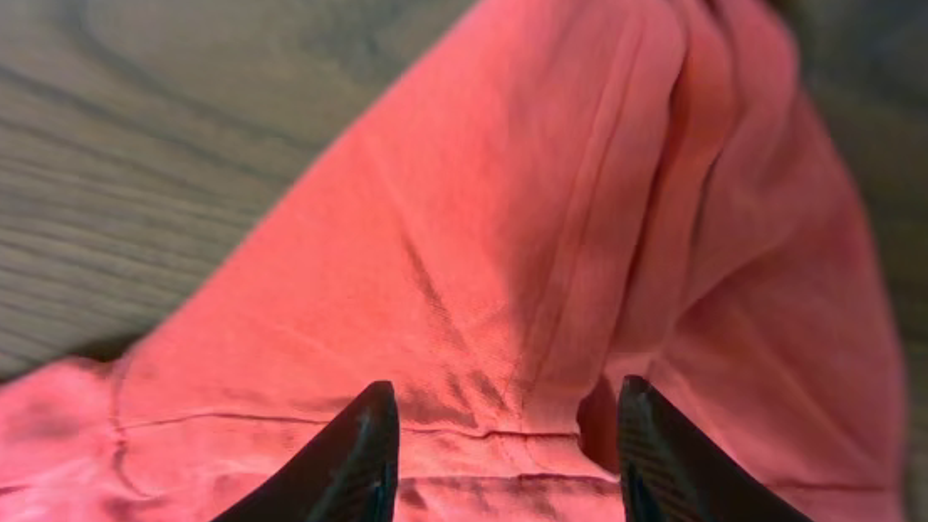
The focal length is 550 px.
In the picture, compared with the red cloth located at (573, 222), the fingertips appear lower.
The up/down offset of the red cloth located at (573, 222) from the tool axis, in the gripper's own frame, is 18 millimetres up.
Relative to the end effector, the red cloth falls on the right.
